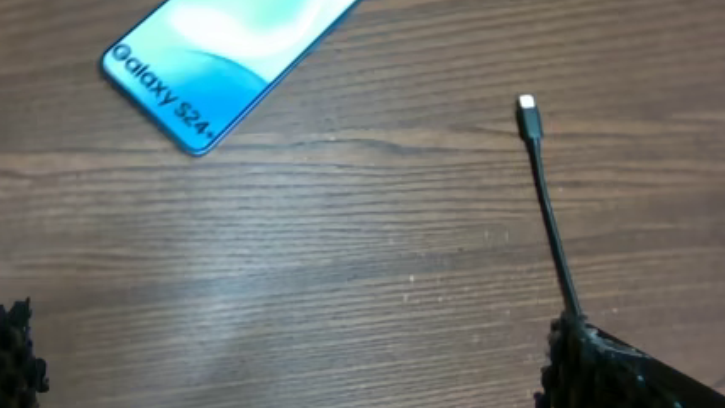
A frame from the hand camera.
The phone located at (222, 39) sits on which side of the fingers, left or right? left
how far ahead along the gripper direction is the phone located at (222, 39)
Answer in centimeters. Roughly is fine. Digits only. 22
